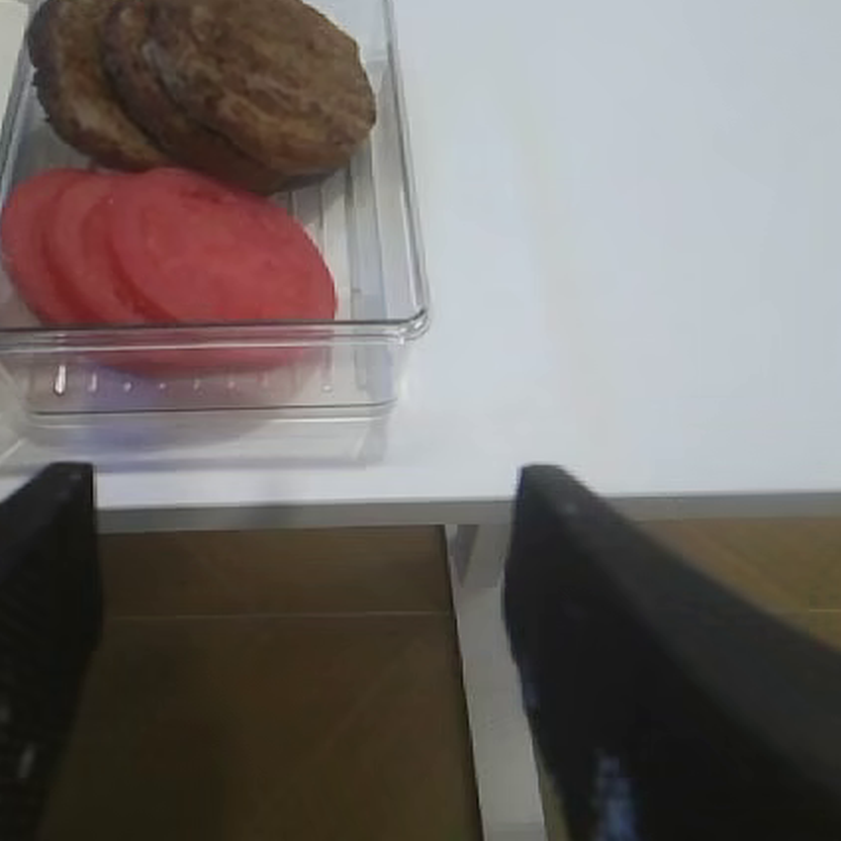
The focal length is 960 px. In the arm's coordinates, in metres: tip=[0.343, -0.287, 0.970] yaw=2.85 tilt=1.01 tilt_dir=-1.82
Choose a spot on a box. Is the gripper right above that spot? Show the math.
Box: at (353, 238)
Spot straight below the gripper: (334, 790)
Gap right in the image ~ 0.009 m
Gap up in the image ~ 0.186 m
Image right, in the arm's axes = (cos(yaw), sin(yaw)) = (cos(2.85), sin(2.85)) = (-0.958, 0.287)
Image up, in the arm's axes = (-sin(yaw), cos(yaw)) = (-0.287, -0.958)
Move = gap right * image right + gap up * image up = 0.009 * (-0.958, 0.287) + 0.186 * (-0.287, -0.958) = (-0.062, -0.176) m
Target = tip + move = (0.343, -0.287) + (-0.062, -0.176) = (0.281, -0.463) m
Distance to move = sqrt((-0.062)**2 + (-0.176)**2) = 0.187 m
Lined up (within 0.02 m)? 0.187 >= 0.02, so no
